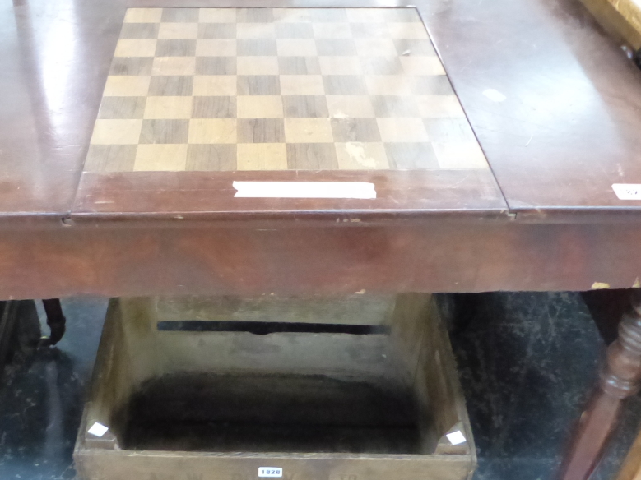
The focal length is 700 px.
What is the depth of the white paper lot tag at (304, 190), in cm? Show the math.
Edge pixels: (234, 189), (375, 190)
Actual size ≈ 14.1 cm
Size in pixels = √((375 − 234)² + (190 − 189)²) = 141 px
Distance from the camera = focal length × actual size ÷ size in pixels = 700 × 14.1 ÷ 141 = 70.0 cm
